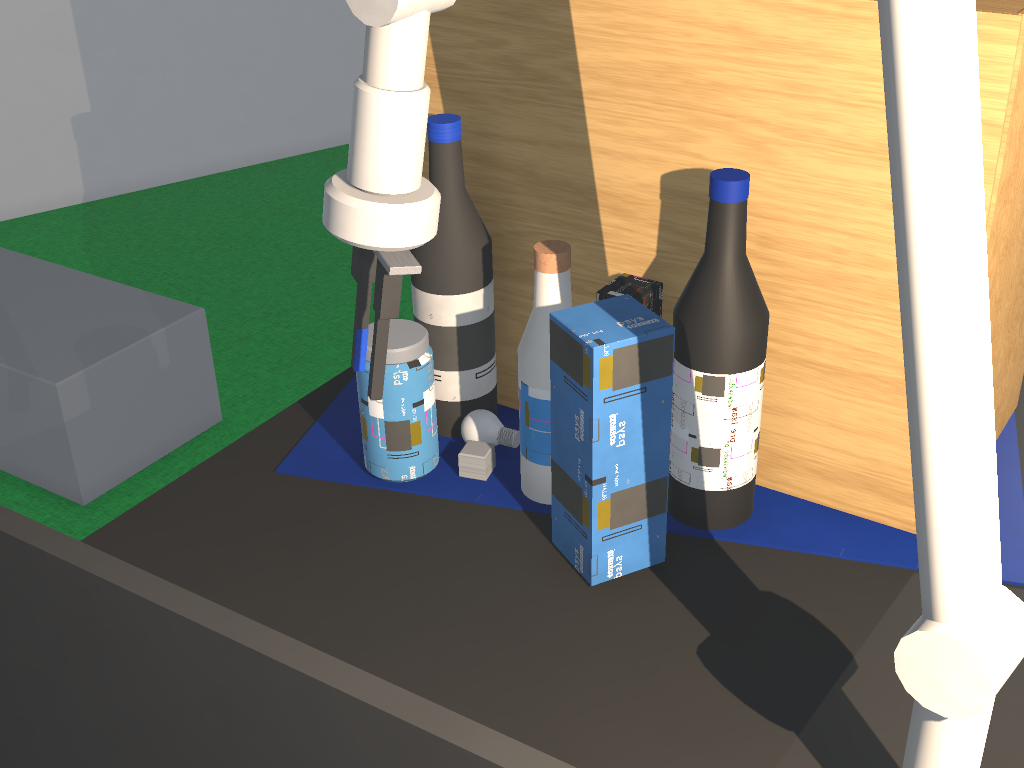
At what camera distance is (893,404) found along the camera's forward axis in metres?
1.00

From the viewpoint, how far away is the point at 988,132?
2.858ft

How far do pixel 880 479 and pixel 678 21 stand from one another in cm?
40.8

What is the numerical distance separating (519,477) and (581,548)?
6.12 inches

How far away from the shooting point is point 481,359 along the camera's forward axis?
116.4cm

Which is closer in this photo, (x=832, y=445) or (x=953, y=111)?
(x=953, y=111)

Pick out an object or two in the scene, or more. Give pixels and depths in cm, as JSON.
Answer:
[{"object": "bulb", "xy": [488, 429], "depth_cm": 115.2}, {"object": "jar", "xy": [401, 408], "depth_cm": 108.5}]

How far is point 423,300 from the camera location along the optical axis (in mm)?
1134

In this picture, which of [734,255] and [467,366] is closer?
[734,255]

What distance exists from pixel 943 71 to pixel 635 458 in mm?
455

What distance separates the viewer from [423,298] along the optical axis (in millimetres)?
1133

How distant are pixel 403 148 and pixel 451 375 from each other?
0.35 meters

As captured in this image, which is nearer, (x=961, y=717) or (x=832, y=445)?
(x=961, y=717)

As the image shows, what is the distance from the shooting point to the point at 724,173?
0.94 metres

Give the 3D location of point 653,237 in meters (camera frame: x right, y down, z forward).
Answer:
(0.121, -0.125, 1.063)

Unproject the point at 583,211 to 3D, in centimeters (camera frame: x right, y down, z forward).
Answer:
(6.3, -15.1, 109.2)

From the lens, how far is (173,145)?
4.19m

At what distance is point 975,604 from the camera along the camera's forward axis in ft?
2.14
